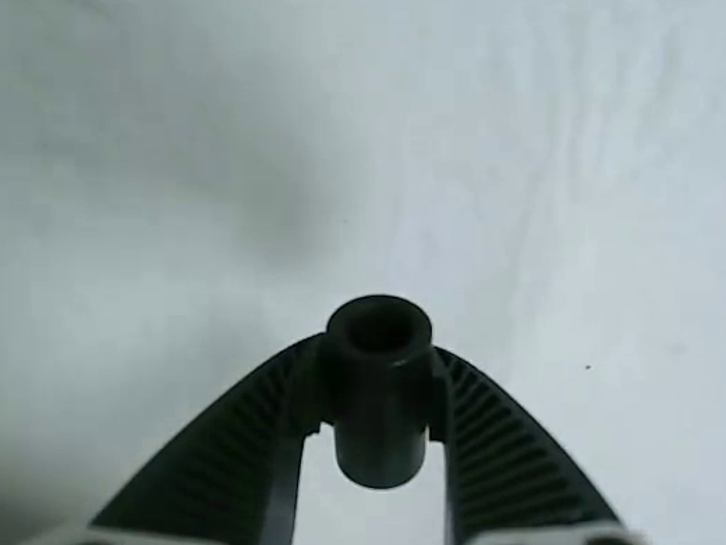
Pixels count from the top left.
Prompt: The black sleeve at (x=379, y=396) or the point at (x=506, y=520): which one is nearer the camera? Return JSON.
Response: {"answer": "point at (x=506, y=520)"}

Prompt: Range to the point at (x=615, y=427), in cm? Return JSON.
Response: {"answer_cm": 18.1}

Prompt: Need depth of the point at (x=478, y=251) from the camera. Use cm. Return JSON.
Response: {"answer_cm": 16.8}

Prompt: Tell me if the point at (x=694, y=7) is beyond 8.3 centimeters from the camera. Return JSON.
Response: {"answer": true}

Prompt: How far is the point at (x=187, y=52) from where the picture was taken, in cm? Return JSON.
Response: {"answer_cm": 15.6}

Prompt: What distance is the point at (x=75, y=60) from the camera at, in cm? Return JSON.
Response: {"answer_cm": 15.6}

